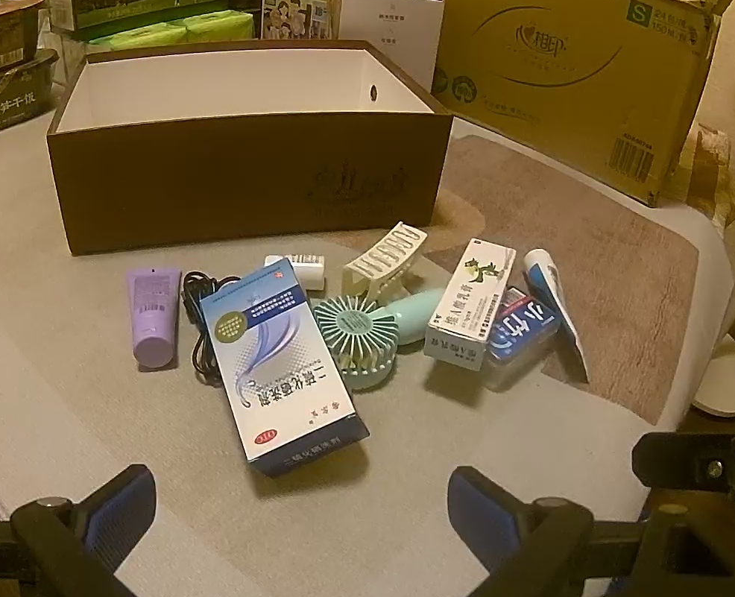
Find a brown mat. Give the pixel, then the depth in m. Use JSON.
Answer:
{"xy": [601, 269], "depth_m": 0.540}

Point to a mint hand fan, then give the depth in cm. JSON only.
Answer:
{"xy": [358, 340], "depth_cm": 36.6}

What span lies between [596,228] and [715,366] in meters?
0.81

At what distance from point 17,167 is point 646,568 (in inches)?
27.30

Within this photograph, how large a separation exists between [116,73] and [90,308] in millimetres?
327

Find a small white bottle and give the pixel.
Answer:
(299, 265)

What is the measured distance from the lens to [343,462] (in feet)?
1.09

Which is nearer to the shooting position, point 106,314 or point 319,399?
point 319,399

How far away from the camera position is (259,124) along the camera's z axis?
1.386 feet

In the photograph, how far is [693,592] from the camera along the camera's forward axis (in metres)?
0.06

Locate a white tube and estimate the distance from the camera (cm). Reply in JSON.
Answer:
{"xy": [556, 306], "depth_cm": 42.9}

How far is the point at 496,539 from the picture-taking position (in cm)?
10.3

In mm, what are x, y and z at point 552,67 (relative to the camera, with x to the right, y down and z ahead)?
(251, -306, 667)

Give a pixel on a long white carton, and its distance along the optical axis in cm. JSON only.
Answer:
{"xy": [470, 302], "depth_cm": 37.6}

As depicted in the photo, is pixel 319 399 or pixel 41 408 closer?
pixel 319 399

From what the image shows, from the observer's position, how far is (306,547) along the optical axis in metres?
0.28

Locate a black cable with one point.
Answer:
(198,329)

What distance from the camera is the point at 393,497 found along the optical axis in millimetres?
318

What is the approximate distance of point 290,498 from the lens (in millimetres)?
307

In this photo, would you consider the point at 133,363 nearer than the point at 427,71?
Yes

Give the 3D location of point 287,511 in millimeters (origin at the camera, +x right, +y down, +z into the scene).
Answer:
(-44, 122, 301)

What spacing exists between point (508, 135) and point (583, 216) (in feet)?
0.67

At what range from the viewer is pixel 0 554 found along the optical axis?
72 mm
